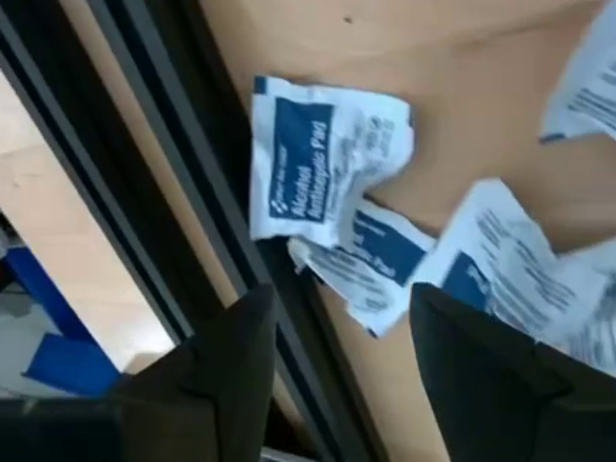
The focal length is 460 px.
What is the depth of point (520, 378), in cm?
6.2
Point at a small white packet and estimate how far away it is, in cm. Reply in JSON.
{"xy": [333, 136], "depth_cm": 12.9}
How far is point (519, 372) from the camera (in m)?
0.064
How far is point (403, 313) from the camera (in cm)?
16.1
